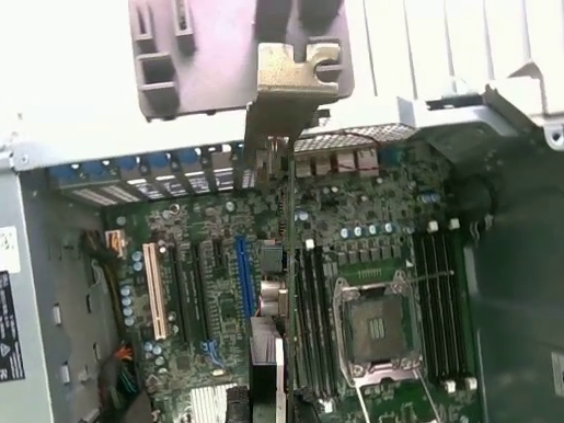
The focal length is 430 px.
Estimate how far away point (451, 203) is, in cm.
40.1
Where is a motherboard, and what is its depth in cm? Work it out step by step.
Pixel: (380, 345)
Endpoints: (127, 328), (466, 297)
Span in pixels = sqrt((466 - 127)^2 + (328 - 297)^2) = 340 px
Physical span ≈ 31.7 cm
Distance from the camera = focal length * physical span / span in pixels = 430 * 31.7 / 340 = 40.1 cm
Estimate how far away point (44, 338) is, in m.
0.254
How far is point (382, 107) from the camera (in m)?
0.249
